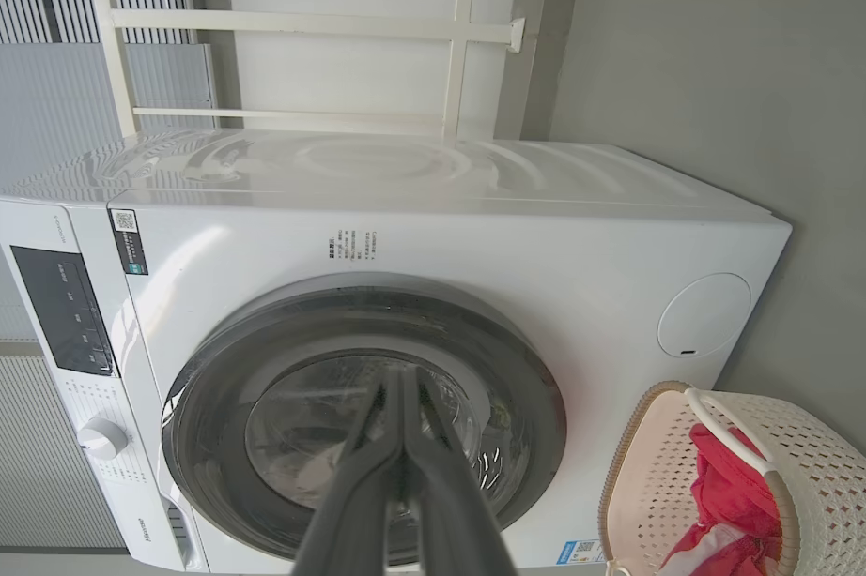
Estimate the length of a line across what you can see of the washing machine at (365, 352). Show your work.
Actual span ≈ 75.1 cm
Endpoints: (44, 352), (730, 352)
Span in the image = 730 - 44 = 686 px
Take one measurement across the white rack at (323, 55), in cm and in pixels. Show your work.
Actual span ≈ 74.1 cm
Endpoints: (105, 55), (465, 55)
Span in the image = 465 - 105 = 360 px
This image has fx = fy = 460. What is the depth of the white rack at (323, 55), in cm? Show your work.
Distance from the camera = focal length * actual span / span in the image = 460 * 74.1 / 360 = 94.7 cm
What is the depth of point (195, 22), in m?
0.900
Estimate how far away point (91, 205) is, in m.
0.411
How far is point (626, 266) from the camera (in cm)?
43.0
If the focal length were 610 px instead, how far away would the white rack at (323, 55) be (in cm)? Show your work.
Distance from the camera = focal length * actual span / span in the image = 610 * 74.1 / 360 = 125.6 cm
